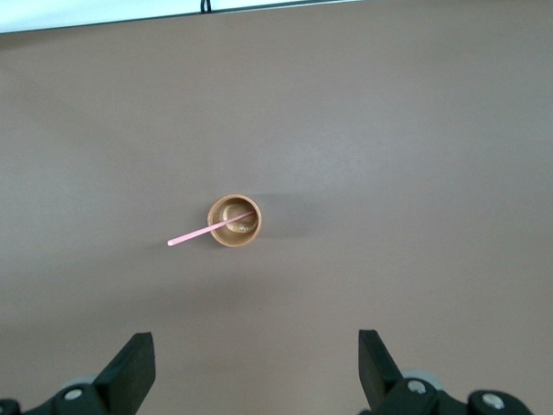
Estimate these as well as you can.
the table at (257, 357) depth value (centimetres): 66.4
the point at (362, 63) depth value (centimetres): 63.1
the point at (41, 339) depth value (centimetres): 66.2
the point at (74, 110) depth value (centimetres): 63.8
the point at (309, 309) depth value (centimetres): 65.8
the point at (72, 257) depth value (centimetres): 65.3
